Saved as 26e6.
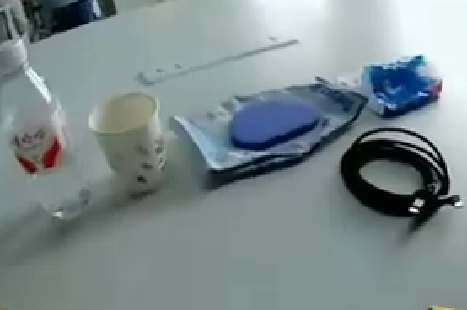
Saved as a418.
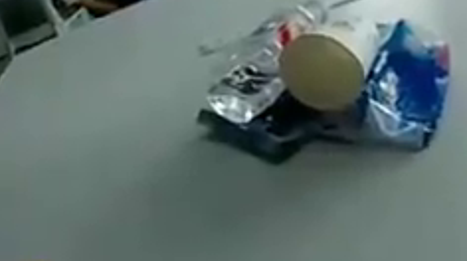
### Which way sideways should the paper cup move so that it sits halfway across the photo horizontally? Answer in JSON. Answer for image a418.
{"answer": "left"}

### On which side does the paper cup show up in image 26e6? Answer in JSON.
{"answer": "left"}

